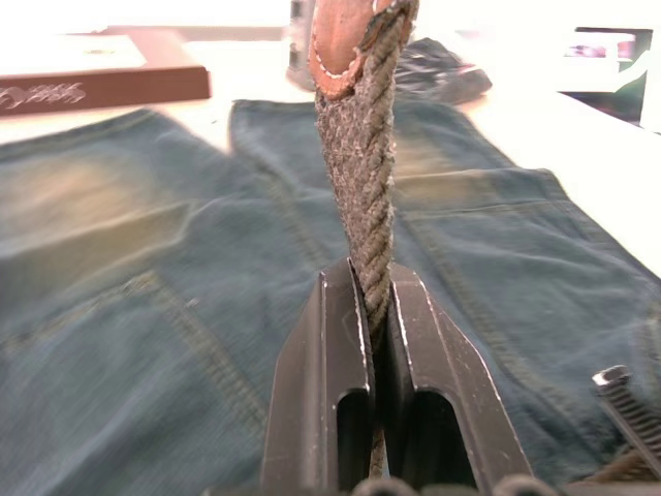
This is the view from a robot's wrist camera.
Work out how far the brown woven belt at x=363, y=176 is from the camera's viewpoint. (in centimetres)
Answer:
6.9 cm
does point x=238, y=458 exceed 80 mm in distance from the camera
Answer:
yep
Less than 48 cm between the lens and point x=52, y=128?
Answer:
yep
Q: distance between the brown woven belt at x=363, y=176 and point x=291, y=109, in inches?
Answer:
15.4 in
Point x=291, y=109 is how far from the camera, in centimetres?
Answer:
43.1 cm
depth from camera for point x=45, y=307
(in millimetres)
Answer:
207 mm
